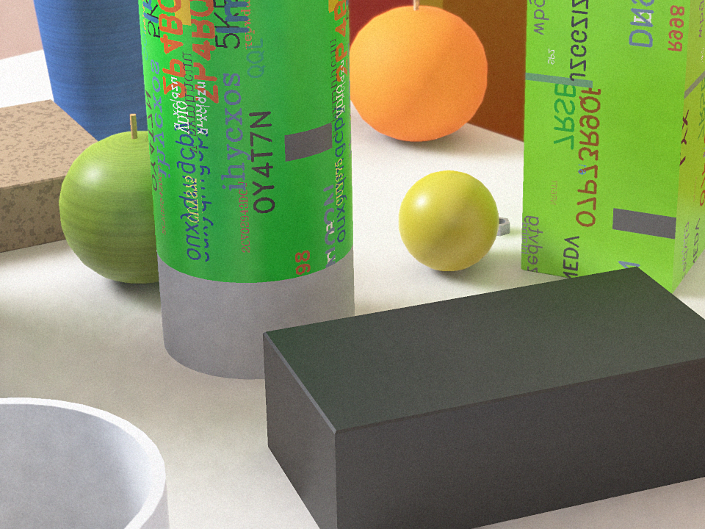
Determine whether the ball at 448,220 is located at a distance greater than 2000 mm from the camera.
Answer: No.
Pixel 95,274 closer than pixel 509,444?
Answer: No.
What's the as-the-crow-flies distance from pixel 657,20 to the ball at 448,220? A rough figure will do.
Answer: 117 mm.
